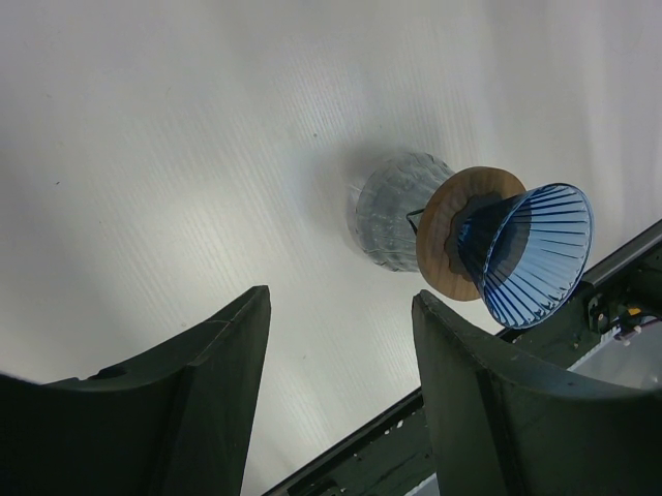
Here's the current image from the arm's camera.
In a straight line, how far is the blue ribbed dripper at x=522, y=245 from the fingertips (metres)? 0.206
